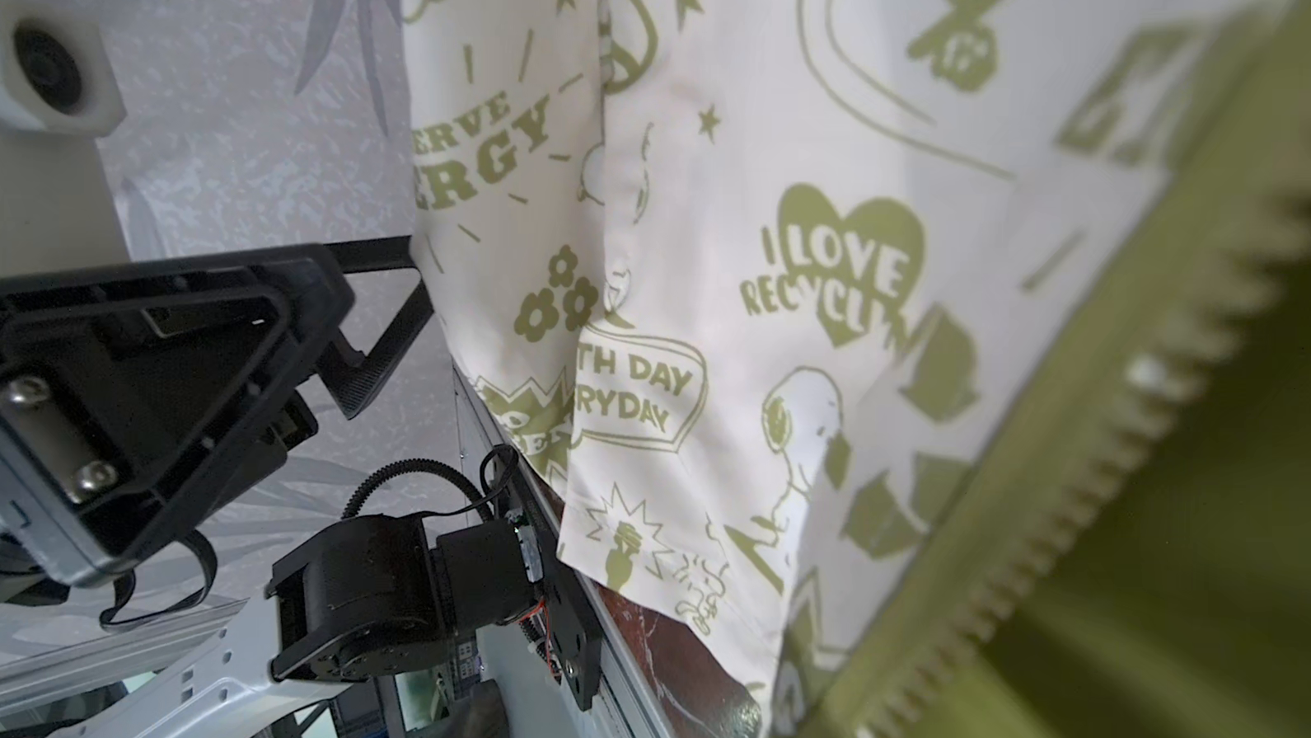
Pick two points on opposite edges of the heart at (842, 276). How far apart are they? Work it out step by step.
True size ~ 2.5 cm
Edges: (831, 341), (855, 208)
Size in pixels = sqrt((855 - 831)**2 + (341 - 208)**2) = 135 px
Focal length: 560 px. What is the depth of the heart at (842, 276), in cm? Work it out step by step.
Distance from the camera = focal length * true size / size in pixels = 560 * 2.5 / 135 = 10.4 cm
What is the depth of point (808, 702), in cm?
7.3
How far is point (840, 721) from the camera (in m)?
0.07
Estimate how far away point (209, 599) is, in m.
0.63
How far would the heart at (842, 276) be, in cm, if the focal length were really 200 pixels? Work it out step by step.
Distance from the camera = focal length * true size / size in pixels = 200 * 2.5 / 135 = 3.7 cm
